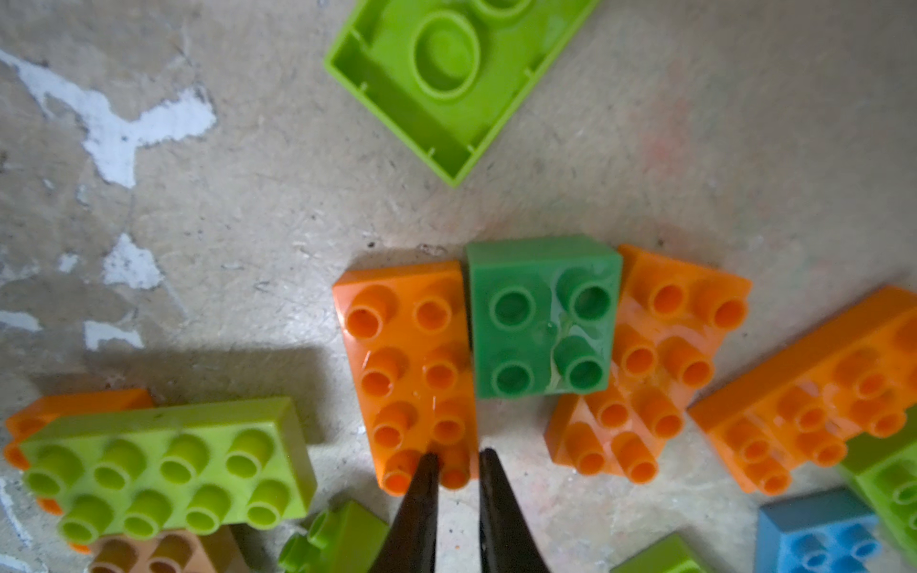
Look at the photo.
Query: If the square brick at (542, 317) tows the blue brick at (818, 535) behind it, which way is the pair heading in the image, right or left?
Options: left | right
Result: left
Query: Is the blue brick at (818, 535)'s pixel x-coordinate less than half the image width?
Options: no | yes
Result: no
